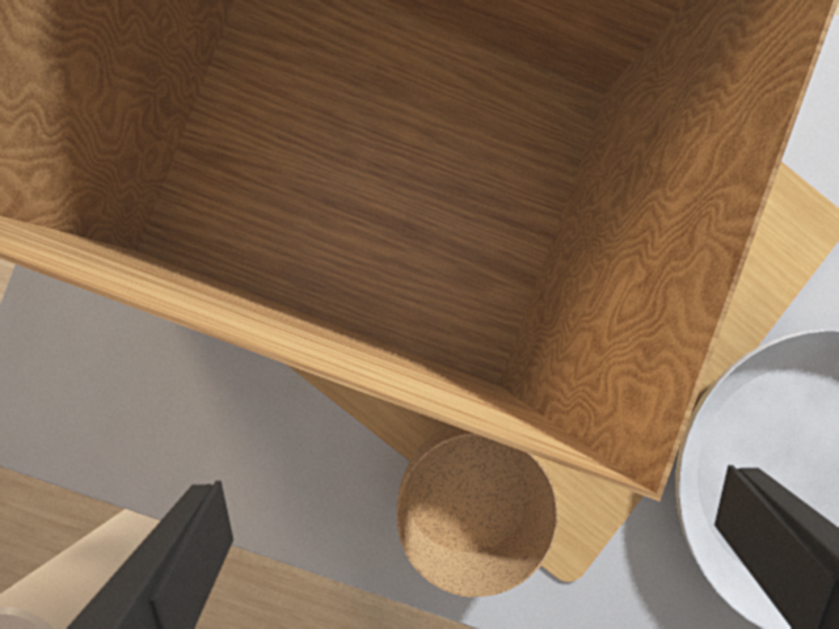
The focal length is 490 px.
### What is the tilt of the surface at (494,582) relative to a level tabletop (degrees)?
88 degrees

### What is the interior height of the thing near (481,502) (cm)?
4.8 cm

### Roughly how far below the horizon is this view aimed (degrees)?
88 degrees

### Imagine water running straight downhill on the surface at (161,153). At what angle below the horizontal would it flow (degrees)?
90 degrees

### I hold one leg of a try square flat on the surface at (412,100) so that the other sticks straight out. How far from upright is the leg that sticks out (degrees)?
0 degrees

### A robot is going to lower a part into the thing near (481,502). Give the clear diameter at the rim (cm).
10.0 cm

